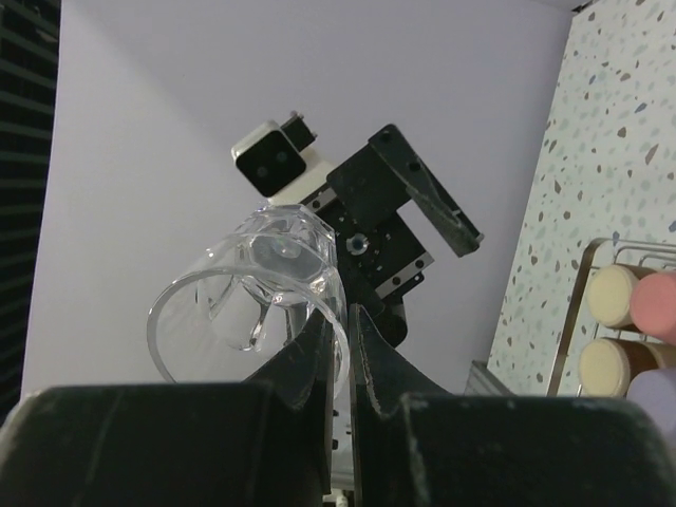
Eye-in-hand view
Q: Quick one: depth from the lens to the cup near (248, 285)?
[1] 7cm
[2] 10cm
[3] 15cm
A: 3
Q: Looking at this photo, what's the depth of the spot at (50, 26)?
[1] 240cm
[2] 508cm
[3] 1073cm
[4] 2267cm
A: 1
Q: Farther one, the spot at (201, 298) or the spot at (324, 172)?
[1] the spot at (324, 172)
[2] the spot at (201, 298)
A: 1
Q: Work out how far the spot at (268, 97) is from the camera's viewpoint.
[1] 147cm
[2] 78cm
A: 2
